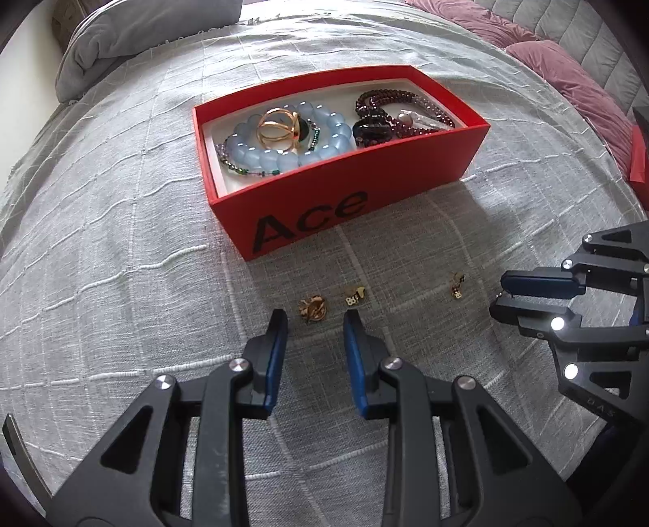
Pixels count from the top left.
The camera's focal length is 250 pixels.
Check whether the distance from the camera to the spot at (217, 312) exceeds 60mm. Answer yes or no.
yes
How far into the scene is the spot at (224, 395), counting from the camera? Measure in mm. Roughly is fine. Tell me briefly.
Approximately 64mm.
what depth is the spot at (157, 154) at
Measure in mm. Roughly is fine. Tell me briefly.
191mm or so.
Which is closest to the camera between the spot at (274, 427) and the spot at (194, 383)? Tell me briefly.
The spot at (194, 383).
Can you tell how far the spot at (261, 232) is from the camera? Measure in mm. Roughly is fine. Tell me briefly.
124mm, roughly.
What's the distance from my viewpoint to the spot at (339, 57)? Measure in mm. Roughly is fine. Tell me briefly.
Estimated at 265mm.
Not the pixel distance, the real one: how far is the spot at (339, 57) from the spot at (157, 154)? Measure in mm. Roughly is fine. Tell me briefly.
266mm or so.
